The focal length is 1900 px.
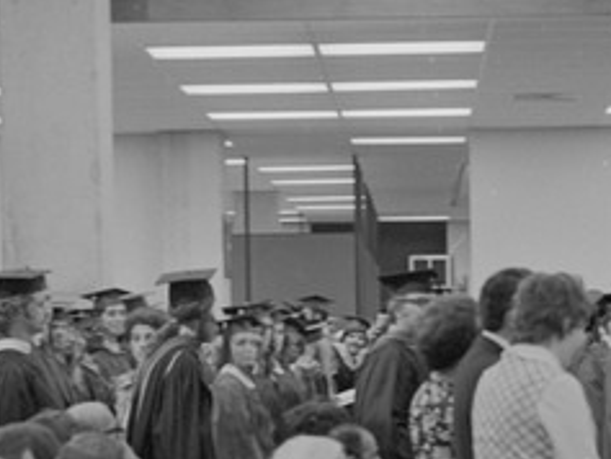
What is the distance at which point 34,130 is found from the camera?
421 inches

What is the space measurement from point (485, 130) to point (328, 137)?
6.33ft

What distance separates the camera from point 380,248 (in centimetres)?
3086

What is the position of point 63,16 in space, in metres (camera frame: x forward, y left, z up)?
(10.68, 1.34, 1.17)

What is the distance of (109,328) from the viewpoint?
10.9m

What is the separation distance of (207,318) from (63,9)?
2.43m

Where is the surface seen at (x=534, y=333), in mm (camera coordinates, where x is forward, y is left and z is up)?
(5298, -643, -292)

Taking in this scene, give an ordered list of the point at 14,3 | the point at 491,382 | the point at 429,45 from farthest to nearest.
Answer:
1. the point at 429,45
2. the point at 14,3
3. the point at 491,382

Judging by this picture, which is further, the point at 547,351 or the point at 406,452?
the point at 406,452

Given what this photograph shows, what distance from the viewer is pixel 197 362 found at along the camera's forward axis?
8.05 meters

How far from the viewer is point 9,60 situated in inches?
421

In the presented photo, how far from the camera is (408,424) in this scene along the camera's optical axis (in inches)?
288

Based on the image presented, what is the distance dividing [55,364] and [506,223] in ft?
30.3

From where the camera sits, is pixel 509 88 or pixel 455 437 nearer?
pixel 455 437

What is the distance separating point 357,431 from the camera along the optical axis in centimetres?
550

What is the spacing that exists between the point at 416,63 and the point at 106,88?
11.2 ft

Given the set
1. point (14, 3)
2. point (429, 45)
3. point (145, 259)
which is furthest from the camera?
point (145, 259)

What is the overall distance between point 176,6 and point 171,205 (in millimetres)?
6256

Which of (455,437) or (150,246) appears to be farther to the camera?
(150,246)

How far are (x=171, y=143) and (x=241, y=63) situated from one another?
421 centimetres

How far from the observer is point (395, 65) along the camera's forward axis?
1384cm

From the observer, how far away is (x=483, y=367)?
18.7 feet

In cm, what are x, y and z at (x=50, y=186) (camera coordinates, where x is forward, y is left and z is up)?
(1069, 142, 23)
